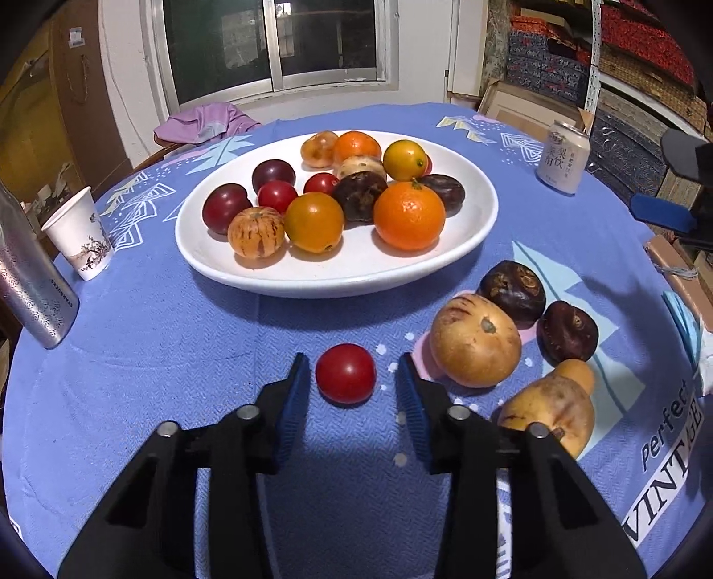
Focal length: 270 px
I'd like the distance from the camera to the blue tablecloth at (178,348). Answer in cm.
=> 14.2 centimetres.
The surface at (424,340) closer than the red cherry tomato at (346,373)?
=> Nope.
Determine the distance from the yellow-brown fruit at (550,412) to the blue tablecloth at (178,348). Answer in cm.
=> 19.5 centimetres.
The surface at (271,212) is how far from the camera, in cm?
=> 16.5 centimetres.
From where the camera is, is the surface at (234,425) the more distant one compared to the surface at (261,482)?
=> Nope.
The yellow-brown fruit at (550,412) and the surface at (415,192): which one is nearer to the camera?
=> The yellow-brown fruit at (550,412).
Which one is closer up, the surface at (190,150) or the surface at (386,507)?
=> The surface at (386,507).
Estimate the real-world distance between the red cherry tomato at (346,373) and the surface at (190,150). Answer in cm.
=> 53.3 centimetres.
